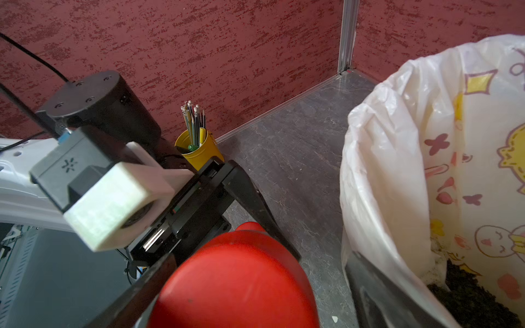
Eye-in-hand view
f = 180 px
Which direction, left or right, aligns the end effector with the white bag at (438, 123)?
Right
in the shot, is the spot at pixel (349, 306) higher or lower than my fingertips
Lower
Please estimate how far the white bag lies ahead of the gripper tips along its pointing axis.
Approx. 0.121 m
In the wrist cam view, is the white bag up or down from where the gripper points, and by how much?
0.036 m up
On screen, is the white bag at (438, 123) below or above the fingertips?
Above
